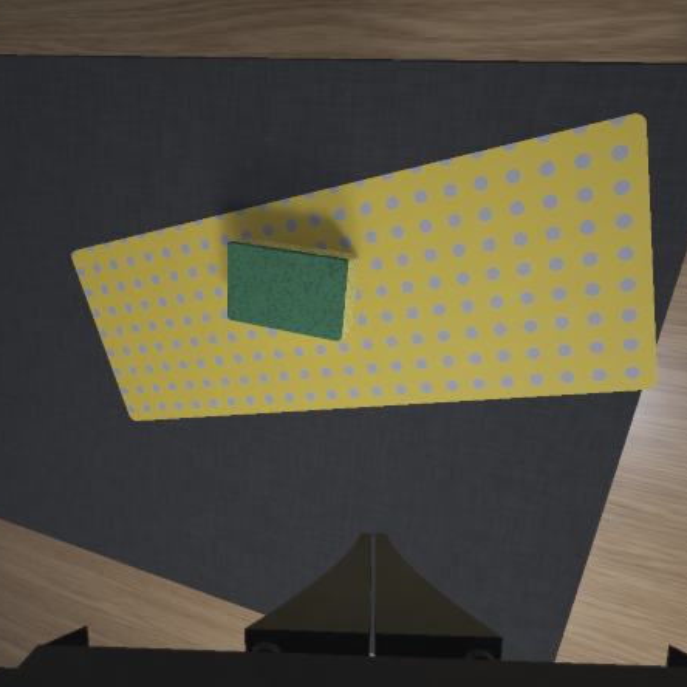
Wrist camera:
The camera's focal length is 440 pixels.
Question: What's the depth to the sponge at pixel (291,288)?
Answer: Approx. 38.5 centimeters

Question: What's the depth to pixel (362,458)?
Answer: Approx. 46.2 centimeters

Question: What's the depth to pixel (567,655)?
Answer: Approx. 136.9 centimeters

Question: What's the depth to pixel (556,95)?
Answer: Approx. 30.5 centimeters

